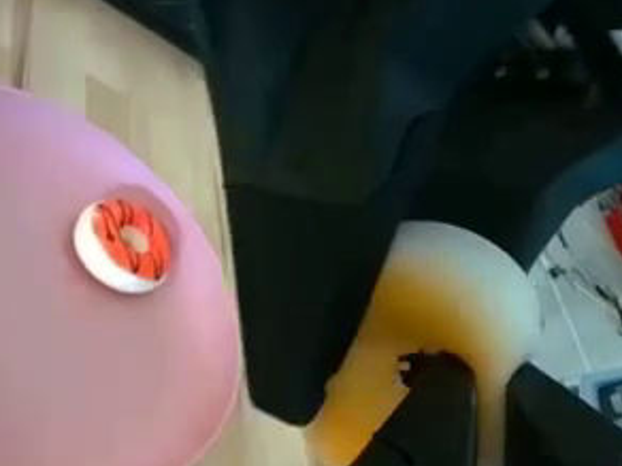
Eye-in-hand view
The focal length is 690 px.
Am I right that the point at 35,213 is closer to the camera than the point at 320,173, or not? Answer yes or no.

no

Now determine: the point at 109,188 or the point at 314,98, which is farther from the camera?

the point at 109,188

How far is the point at 463,58 from me, looking through this camera?

approx. 3.7 in

